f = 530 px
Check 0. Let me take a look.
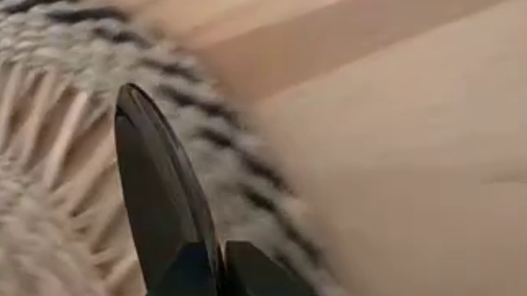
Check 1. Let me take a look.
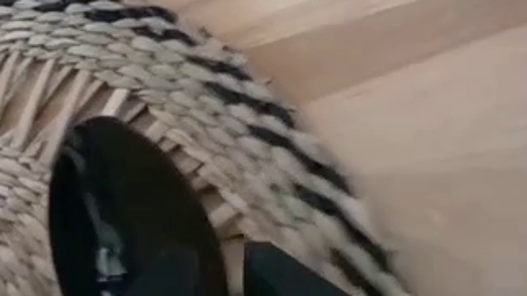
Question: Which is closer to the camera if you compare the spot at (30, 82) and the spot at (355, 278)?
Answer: the spot at (355, 278)

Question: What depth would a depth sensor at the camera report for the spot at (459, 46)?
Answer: about 5.6 inches

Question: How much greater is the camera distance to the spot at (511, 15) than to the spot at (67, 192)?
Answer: about 0.8 inches

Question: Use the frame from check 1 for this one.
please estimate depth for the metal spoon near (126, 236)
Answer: about 4.4 inches

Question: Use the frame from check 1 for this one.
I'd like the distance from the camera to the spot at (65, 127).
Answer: about 6.4 inches

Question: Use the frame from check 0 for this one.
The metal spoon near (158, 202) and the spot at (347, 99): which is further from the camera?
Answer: the spot at (347, 99)

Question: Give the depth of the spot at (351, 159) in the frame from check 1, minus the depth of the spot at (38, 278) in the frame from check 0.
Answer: -0.9 inches

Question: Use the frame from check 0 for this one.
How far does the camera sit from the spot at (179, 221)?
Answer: about 4.4 inches

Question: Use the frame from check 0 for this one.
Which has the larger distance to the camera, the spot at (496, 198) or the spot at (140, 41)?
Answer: the spot at (140, 41)

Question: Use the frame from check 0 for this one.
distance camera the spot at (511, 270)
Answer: about 4.8 inches

